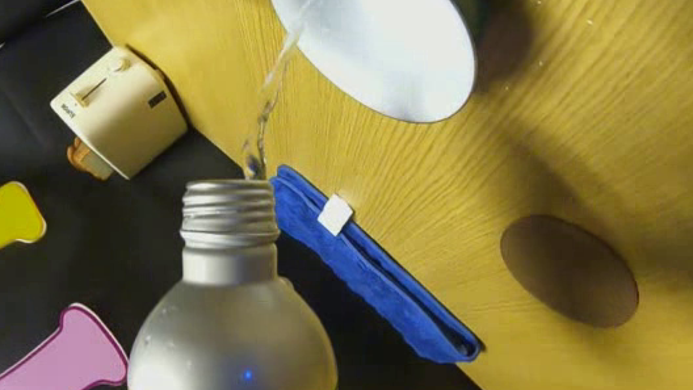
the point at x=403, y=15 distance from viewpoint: 0.13 meters
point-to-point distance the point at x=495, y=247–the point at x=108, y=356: 0.50 meters
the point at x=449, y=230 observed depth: 0.33 meters
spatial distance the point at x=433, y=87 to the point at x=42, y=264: 0.64 meters
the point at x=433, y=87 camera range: 0.14 meters
